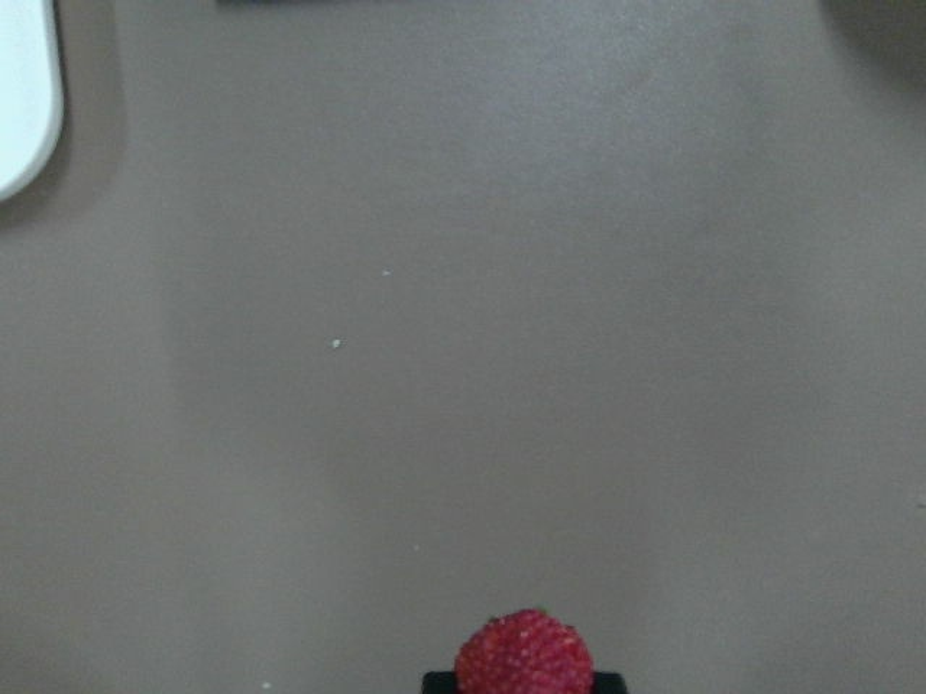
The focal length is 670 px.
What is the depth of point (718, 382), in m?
0.195
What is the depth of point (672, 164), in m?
0.195
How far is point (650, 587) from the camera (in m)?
0.197
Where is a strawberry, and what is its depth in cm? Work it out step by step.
Position in the image: (525, 651)
Opposite edges: (459, 651), (588, 651)
Apparent size = 588 - 459 = 129 px
Actual size ~ 2.2 cm
Depth = focal length * actual size / apparent size = 670 * 2.2 / 129 = 11.4 cm
